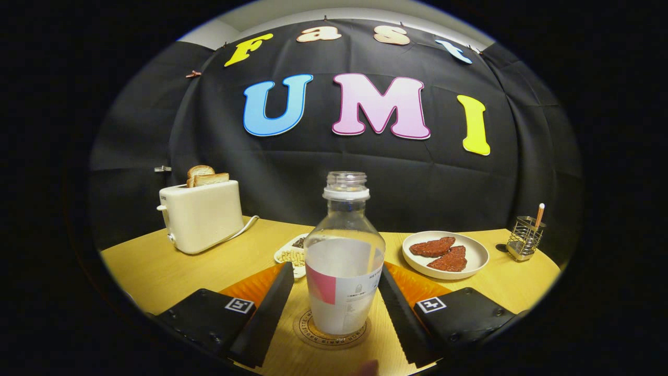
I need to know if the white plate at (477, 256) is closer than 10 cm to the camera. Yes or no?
No.
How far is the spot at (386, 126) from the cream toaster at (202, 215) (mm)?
That's roughly 602 mm.
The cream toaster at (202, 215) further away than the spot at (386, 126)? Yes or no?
No.
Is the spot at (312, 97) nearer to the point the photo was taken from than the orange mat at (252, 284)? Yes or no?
No.
